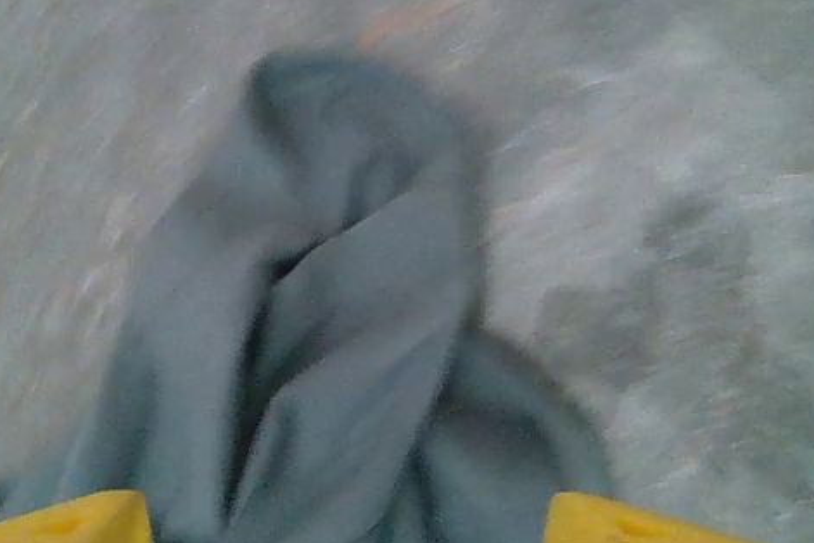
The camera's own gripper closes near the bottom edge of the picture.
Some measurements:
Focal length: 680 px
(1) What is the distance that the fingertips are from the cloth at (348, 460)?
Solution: 5.4 inches in a straight line.
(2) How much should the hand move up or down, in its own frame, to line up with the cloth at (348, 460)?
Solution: Move 3.4 inches down.
